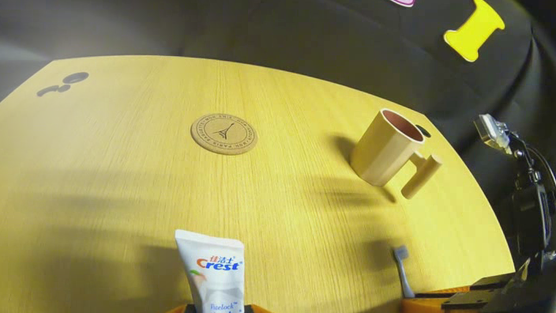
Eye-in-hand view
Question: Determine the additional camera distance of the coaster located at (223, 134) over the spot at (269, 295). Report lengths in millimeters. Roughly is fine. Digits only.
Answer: 151

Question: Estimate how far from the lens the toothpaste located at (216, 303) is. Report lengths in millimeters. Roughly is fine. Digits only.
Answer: 102

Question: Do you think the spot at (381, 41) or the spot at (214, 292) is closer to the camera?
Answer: spot at (214, 292)

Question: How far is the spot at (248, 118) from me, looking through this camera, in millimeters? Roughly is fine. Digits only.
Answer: 394

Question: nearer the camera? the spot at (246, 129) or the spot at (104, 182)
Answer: spot at (104, 182)

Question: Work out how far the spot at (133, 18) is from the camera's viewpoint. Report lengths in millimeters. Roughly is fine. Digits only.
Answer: 379

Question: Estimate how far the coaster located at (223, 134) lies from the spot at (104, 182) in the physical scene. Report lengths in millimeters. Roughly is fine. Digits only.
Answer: 175

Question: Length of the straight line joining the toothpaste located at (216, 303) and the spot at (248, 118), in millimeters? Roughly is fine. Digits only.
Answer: 329

